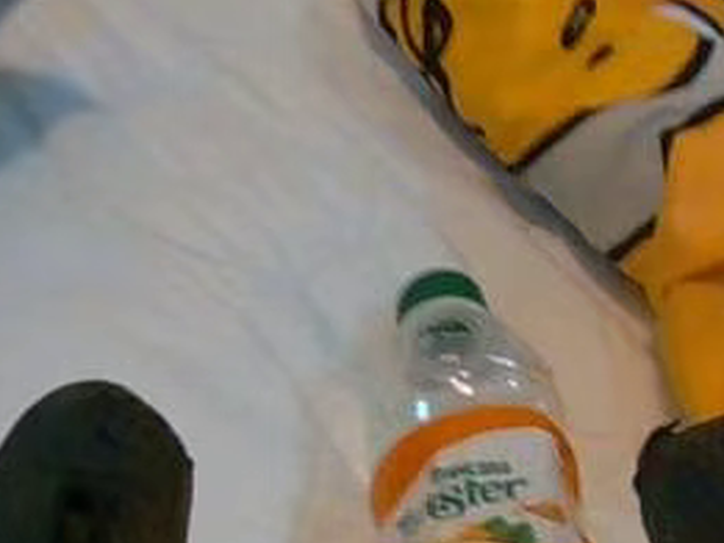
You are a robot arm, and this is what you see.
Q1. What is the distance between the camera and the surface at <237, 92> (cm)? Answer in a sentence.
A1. The surface at <237, 92> lies at roughly 45.7 cm from the camera.

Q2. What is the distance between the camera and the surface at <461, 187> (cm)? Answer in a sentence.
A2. The surface at <461, 187> lies at roughly 41.8 cm from the camera.

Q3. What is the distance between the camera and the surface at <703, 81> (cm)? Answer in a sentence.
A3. The surface at <703, 81> lies at roughly 36.5 cm from the camera.

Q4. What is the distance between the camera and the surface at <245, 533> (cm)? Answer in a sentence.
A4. The surface at <245, 533> lies at roughly 30.4 cm from the camera.

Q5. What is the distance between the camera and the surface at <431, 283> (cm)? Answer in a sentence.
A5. The surface at <431, 283> lies at roughly 36.8 cm from the camera.

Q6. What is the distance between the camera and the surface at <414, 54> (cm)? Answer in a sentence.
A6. The surface at <414, 54> lies at roughly 44.0 cm from the camera.

